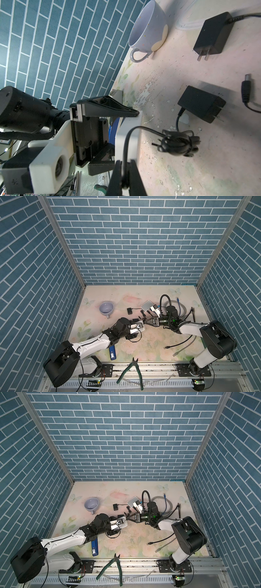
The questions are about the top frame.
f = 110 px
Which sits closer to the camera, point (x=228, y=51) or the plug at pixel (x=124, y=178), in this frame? plug at pixel (x=124, y=178)
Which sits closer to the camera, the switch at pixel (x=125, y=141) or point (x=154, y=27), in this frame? switch at pixel (x=125, y=141)
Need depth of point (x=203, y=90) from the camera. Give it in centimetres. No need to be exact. 19
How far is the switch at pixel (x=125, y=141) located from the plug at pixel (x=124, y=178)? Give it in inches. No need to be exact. 1
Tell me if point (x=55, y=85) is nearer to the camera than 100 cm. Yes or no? yes
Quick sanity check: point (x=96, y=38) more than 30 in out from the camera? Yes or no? no
